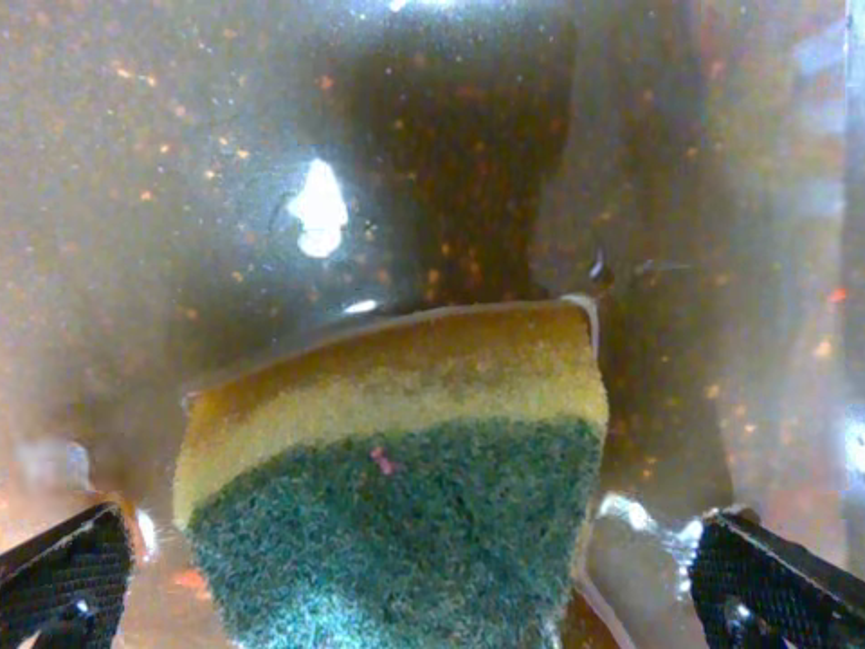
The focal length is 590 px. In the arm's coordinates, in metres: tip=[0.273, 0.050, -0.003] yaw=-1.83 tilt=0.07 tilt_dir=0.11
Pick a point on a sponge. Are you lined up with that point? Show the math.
Sponge: at (397, 471)
Where the gripper would land: (406, 537)
Error right in the image ≈ 0.000 m
Error up in the image ≈ 0.025 m
Image right, in the arm's axes = (cos(yaw), sin(yaw)) = (cos(-1.83), sin(-1.83)) = (-0.256, -0.967)
Image up, in the arm's axes = (-sin(yaw), cos(yaw)) = (0.967, -0.256)
Move = error right × image right + error up × image up = 0.000 × (-0.256, -0.967) + 0.025 × (0.967, -0.256) = (0.024, -0.006) m
New position = tip + move = (0.273, 0.050) + (0.024, -0.006) = (0.297, 0.044) m
Distance to move = √(0.024² + (-0.006)²) = 0.025 m
Lined up (within 0.02 m)? 0.025 ≥ 0.02, so no
